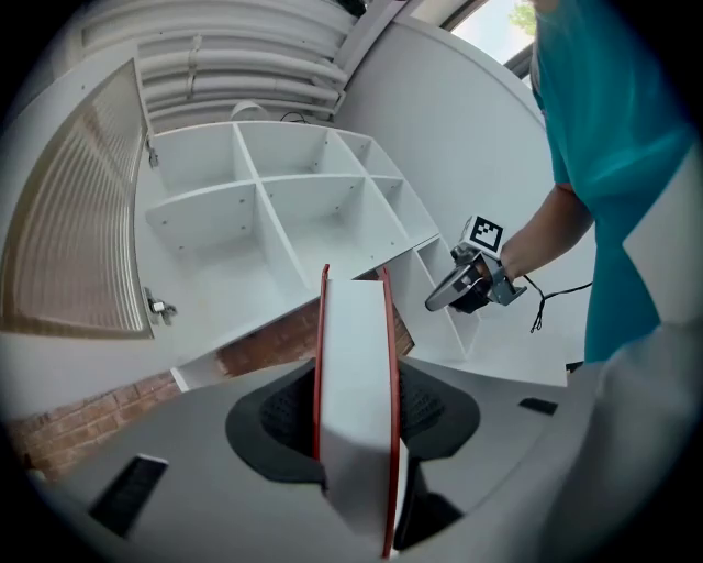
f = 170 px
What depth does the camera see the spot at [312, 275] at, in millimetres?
610
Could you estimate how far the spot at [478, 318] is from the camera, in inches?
28
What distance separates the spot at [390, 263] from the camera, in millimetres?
682
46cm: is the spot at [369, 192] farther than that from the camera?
yes
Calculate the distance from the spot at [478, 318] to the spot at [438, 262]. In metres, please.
0.36
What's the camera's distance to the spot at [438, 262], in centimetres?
78
